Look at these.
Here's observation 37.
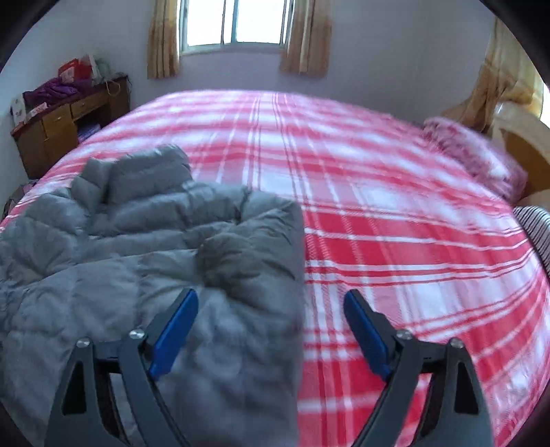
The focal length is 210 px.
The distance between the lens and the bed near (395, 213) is 0.256 m.
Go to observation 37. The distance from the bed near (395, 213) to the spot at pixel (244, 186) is 0.206 m.
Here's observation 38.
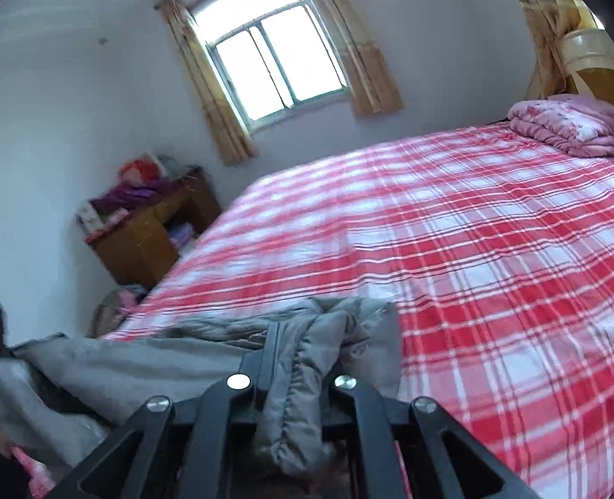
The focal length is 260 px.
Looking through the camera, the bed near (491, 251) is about 0.354 m away.
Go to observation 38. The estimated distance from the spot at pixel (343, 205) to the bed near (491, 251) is 0.425 m.
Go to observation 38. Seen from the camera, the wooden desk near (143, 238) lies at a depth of 1.554 m.
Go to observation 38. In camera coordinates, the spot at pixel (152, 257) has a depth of 1.607 m.
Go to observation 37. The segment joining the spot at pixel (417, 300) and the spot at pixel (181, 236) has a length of 0.229 m.
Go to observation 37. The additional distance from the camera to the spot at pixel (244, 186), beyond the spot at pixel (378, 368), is 0.154 m.
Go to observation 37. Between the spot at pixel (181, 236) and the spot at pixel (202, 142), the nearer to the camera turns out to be the spot at pixel (181, 236).
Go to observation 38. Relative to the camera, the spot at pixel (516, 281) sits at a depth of 0.283 m.
